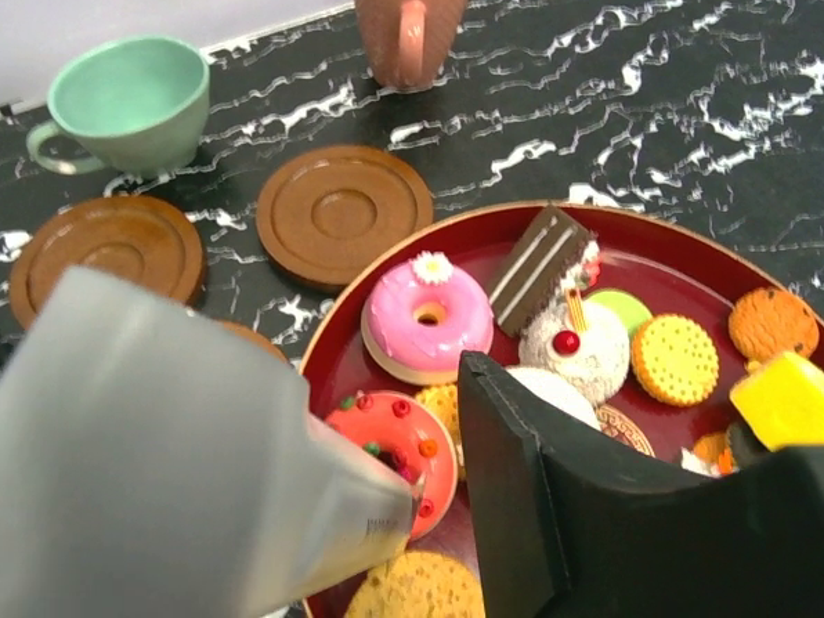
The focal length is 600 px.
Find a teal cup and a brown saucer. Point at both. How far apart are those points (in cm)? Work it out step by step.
Teal cup: at (127, 91), depth ≈ 39.0 cm
Brown saucer: at (343, 202), depth ≈ 38.0 cm
Offset across the image ≈ 16.0 cm
Depth offset = 39.0 − 38.0 = 1.0 cm
Distance = √(offset across the image² + depth offset²) = √(16.0² + 1.0²) = 16.0 cm
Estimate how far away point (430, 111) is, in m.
0.435
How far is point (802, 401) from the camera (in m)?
0.269
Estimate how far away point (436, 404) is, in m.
0.301
